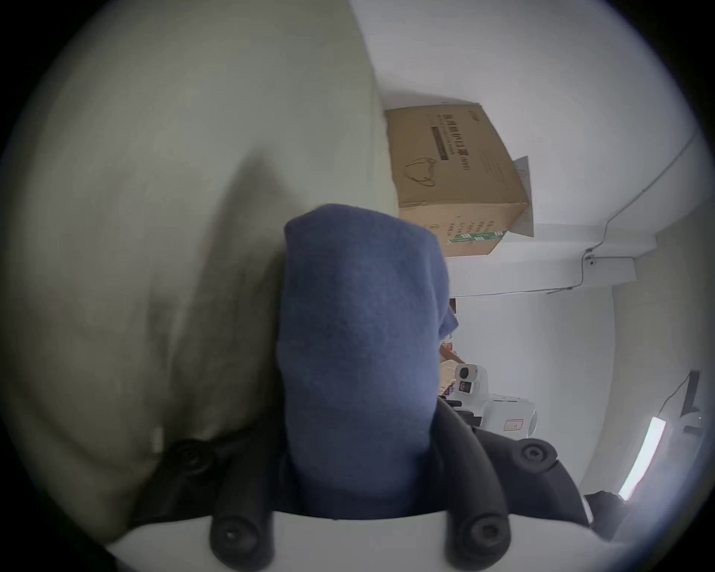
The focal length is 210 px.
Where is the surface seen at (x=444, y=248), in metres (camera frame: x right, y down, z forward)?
(0.415, -0.187, 0.952)

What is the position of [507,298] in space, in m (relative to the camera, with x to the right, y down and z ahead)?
(2.154, 0.165, 2.574)

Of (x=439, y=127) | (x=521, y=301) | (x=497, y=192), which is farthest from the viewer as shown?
(x=521, y=301)

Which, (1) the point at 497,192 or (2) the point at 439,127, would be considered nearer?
(1) the point at 497,192

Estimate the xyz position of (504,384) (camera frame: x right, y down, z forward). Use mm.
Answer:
(2061, 1367, 2314)

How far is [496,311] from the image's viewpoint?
8.551 feet

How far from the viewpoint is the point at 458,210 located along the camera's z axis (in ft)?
2.096

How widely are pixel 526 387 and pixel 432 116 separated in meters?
3.351

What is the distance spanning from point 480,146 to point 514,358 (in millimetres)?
2905

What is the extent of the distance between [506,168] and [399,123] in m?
0.500

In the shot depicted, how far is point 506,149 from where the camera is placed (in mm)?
578

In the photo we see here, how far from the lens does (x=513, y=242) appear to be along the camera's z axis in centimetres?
191.9

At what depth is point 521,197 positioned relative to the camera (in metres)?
0.537

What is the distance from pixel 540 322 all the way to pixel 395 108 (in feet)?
10.527

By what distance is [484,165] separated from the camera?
1.966 ft

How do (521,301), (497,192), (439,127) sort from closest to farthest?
(497,192) < (439,127) < (521,301)

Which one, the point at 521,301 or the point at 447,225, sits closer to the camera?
the point at 447,225

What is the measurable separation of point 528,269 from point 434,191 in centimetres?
293.5

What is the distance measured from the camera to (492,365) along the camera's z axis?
2.452 metres

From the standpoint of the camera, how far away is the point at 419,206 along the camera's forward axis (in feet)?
2.129

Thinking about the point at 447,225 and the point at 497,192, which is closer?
the point at 497,192

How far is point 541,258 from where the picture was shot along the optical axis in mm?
2317

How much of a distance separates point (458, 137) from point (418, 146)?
0.583 ft
